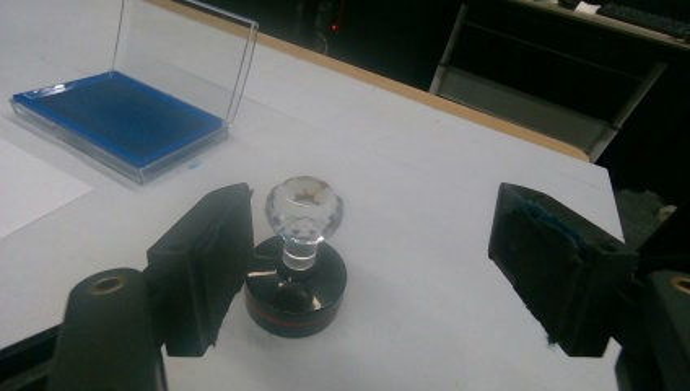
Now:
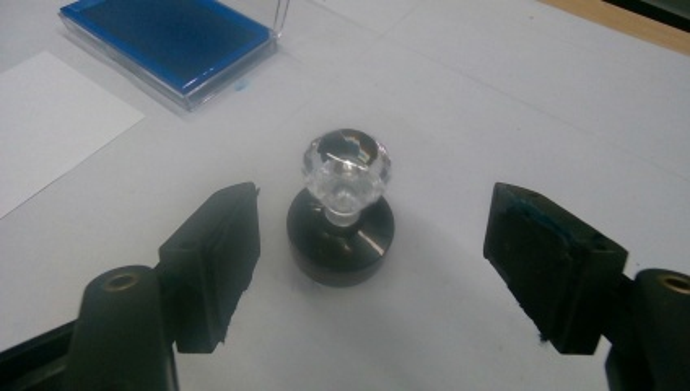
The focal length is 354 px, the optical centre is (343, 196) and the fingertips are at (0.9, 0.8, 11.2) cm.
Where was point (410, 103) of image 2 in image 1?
[350, 180]
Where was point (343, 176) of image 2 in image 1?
[304, 213]
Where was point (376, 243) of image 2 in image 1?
[331, 289]
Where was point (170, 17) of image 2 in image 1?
[127, 107]
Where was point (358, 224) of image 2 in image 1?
[314, 270]
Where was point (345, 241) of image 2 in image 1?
[302, 287]
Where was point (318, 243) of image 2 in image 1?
[275, 289]
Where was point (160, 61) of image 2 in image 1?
[116, 141]
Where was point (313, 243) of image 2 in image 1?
[270, 289]
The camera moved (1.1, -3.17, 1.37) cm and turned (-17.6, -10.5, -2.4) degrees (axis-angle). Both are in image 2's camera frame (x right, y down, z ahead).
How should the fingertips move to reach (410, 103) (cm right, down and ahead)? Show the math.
In image 1: (350, 180)
Lens distortion: small
With the camera's turn undone = (350, 180) rotated by (17.6, 10.5, 2.4) degrees = (422, 66)
Parallax in y = 66 − 103 = -37 px
Pixels from centre = 66 − 196 = -130 px
Depth = (focal length × move down − pixels from centre × move ahead) / parallax = (354 × (-3.17) − (-130) × 1.37) / (-37) = (-1122.18 − (-178.1)) / (-37) = -944.08 / (-37) = 25.5 cm
Right of the camera = (x − centre x) × depth / focal length = (410 − 343) × 25.5 / 354 = 4.8 cm
Down from the camera = (y − centre y) × depth / focal length = (103 − 196) × 25.5 / 354 = -6.7 cm
Offset = (right, down, depth) − fingertips = (4.8, -6.7, 25.5) − (0.9, 0.8, 11.2) = (3.9, -7.5, 14.3) cm
Is that point where the fingertips would close? no
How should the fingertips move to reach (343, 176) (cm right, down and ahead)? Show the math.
In image 1: (304, 213)
Lens distortion: small
With the camera's turn undone = (304, 213) rotated by (17.6, 10.5, 2.4) degrees = (371, 102)
Parallax in y = 102 − 176 = -74 px
Pixels from centre = 102 − 196 = -94 px
Depth = (focal length × move down − pixels from centre × move ahead) / parallax = (354 × (-3.17) − (-94) × 1.37) / (-74) = (-1122.18 − (-128.78)) / (-74) = -993.4 / (-74) = 13.4 cm
Right of the camera = (x − centre x) × depth / focal length = (343 − 343) × 13.4 / 354 = 0.0 cm
Down from the camera = (y − centre y) × depth / focal length = (176 − 196) × 13.4 / 354 = -0.8 cm
Offset = (right, down, depth) − fingertips = (0.0, -0.8, 13.4) − (0.9, 0.8, 11.2) = (-0.9, -1.6, 2.2) cm
Is that point where the fingertips would close? no
